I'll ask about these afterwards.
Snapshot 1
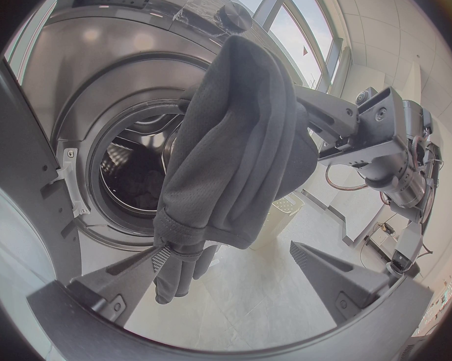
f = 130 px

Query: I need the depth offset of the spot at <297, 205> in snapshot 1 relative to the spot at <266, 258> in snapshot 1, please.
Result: 11.8cm.
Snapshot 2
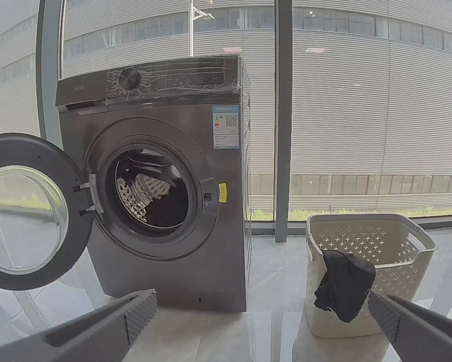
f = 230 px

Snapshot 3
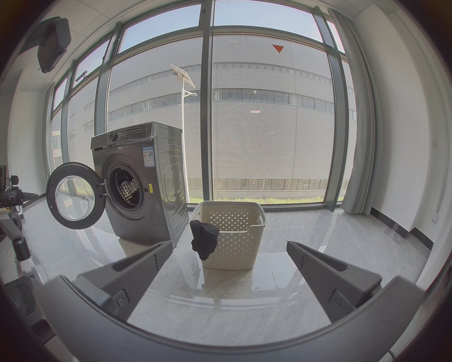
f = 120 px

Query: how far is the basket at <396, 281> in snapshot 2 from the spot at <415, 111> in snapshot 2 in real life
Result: 101.6cm.
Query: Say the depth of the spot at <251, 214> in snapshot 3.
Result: 75.9cm.
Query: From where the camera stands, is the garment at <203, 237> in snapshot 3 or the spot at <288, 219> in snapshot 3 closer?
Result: The garment at <203, 237> in snapshot 3.
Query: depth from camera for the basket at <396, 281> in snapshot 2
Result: 49.3cm.
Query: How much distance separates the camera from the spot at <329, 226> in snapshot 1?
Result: 143.9cm.
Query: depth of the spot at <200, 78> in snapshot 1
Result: 16.5cm.
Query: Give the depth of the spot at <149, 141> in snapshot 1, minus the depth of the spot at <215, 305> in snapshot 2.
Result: -33.8cm.
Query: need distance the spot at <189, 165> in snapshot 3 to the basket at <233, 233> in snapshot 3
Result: 86.7cm.
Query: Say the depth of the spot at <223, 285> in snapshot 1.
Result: 48.5cm.
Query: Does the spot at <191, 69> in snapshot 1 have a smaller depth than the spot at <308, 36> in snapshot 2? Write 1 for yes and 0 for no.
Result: 1
